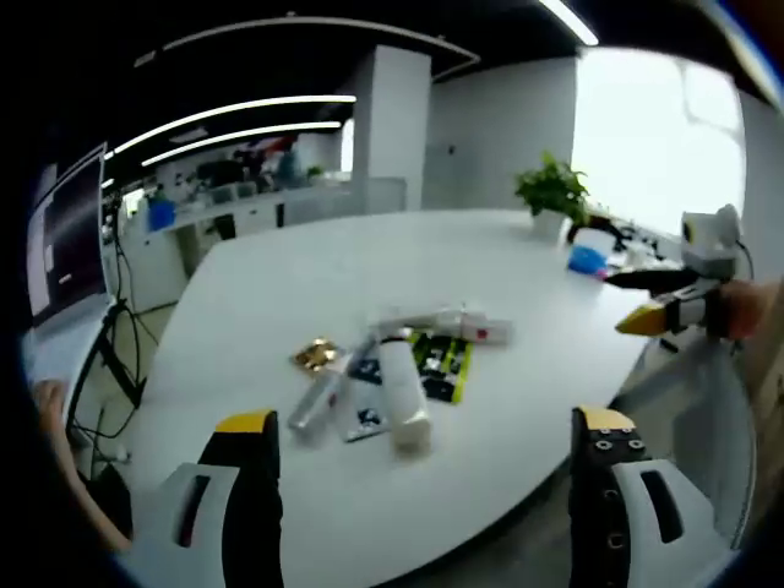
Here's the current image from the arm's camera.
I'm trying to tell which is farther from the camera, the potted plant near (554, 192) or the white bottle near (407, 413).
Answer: potted plant
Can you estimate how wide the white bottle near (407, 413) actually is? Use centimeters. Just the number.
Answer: 3.7
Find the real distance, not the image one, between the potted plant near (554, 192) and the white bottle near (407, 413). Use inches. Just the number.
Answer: 40.1
